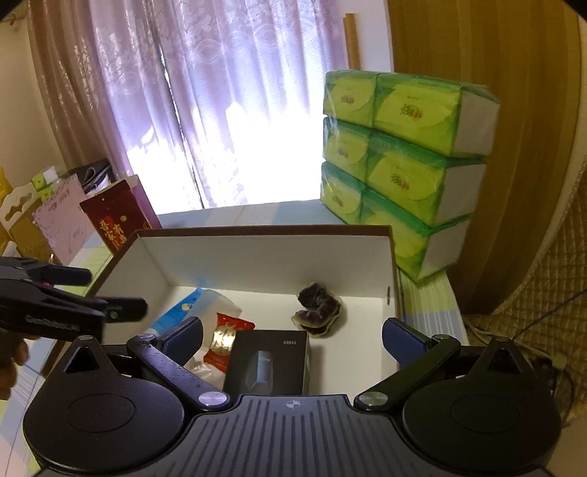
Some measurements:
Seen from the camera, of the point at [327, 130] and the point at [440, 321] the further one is the point at [327, 130].
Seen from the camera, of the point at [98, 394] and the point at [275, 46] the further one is the point at [275, 46].
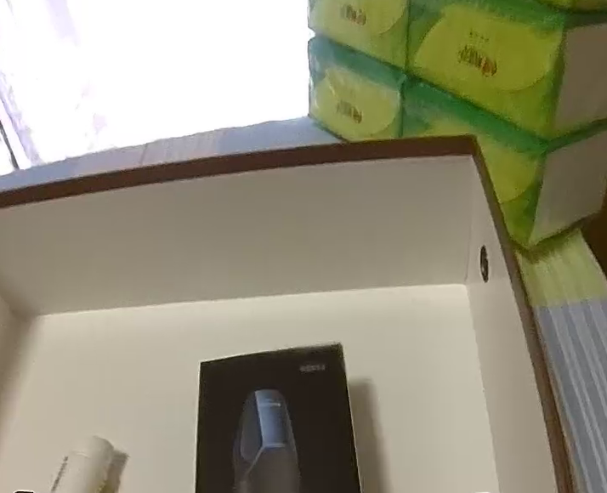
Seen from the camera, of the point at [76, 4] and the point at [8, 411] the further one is the point at [76, 4].
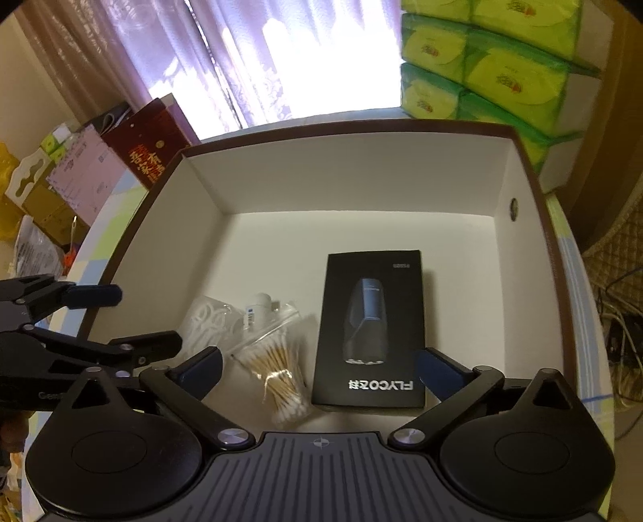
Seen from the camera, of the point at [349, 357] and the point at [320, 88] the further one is the point at [320, 88].
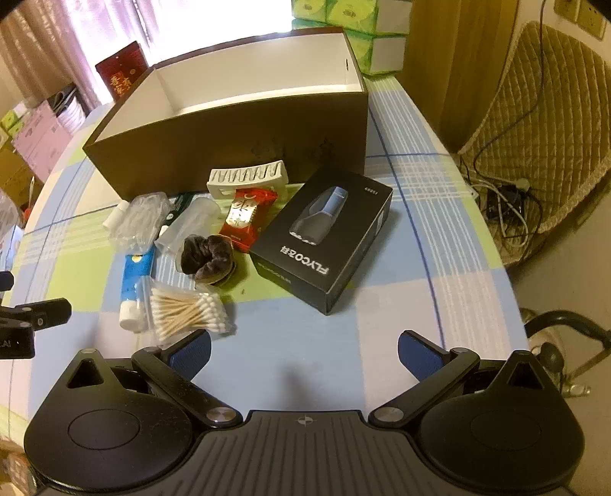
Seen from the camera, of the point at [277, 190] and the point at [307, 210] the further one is the point at [277, 190].
